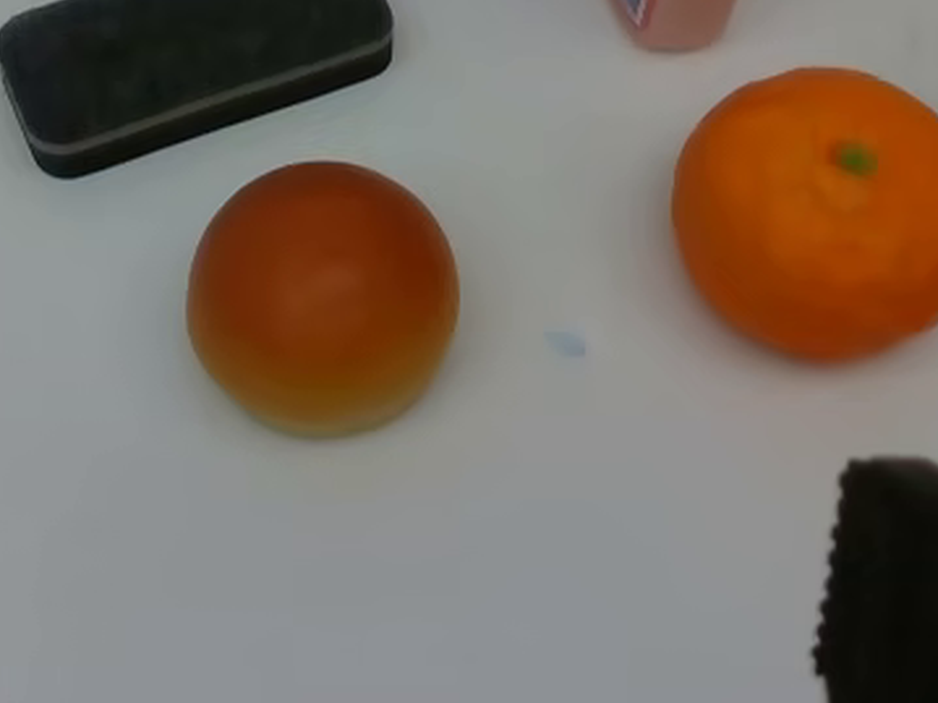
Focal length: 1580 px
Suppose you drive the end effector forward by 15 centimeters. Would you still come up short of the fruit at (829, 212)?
yes
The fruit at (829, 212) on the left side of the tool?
no
